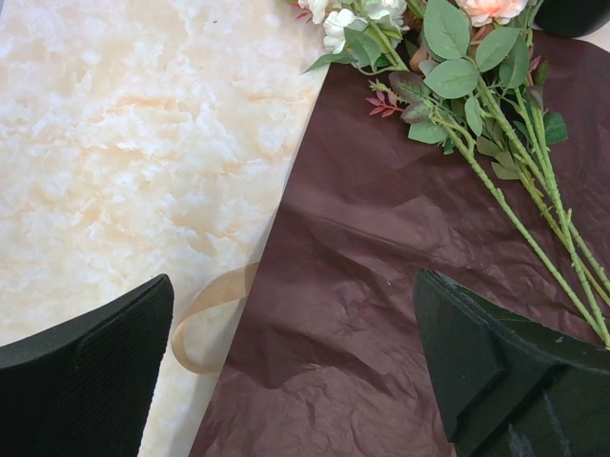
<question>Suppose the black vase at column 576, row 23 is rotated so it points at the long green flower stem at column 467, row 149. Does it then point left or right in the camera's view?</question>
<answer>Left</answer>
<question>Poking the long green flower stem at column 467, row 149 so it drifts toward the black vase at column 576, row 23: left or right side, as the camera sees it?</question>
<answer>Left</answer>
